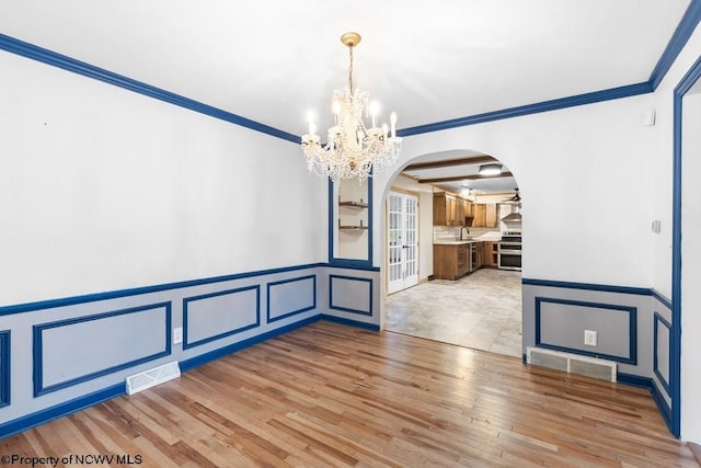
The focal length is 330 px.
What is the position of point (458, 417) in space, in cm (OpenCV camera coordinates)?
(76, 129, 232)

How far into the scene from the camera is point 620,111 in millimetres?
2836

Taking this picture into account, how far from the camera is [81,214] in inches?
96.3

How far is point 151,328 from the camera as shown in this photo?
285 cm

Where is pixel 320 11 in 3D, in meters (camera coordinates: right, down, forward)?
(-0.17, -1.26, 1.85)

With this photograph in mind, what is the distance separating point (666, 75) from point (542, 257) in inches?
65.7

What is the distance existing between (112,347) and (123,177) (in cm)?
136

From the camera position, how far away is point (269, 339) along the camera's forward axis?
393 cm

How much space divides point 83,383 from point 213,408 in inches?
38.5

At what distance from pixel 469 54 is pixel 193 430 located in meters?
3.18

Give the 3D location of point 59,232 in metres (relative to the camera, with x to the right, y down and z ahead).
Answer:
(-2.07, -0.01, 2.34)

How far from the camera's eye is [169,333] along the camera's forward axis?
9.76 feet

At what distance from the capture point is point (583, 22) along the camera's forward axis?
76.9 inches

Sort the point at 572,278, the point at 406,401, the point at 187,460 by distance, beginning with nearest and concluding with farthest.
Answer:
the point at 187,460 → the point at 406,401 → the point at 572,278

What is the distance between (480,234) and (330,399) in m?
9.65

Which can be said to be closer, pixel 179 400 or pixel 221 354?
pixel 179 400

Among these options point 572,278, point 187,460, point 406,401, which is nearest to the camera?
point 187,460

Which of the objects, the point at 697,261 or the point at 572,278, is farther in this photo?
the point at 572,278

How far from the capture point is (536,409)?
7.94 ft

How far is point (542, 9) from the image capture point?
184cm

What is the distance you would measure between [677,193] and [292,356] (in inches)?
133

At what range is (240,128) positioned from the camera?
11.9 feet
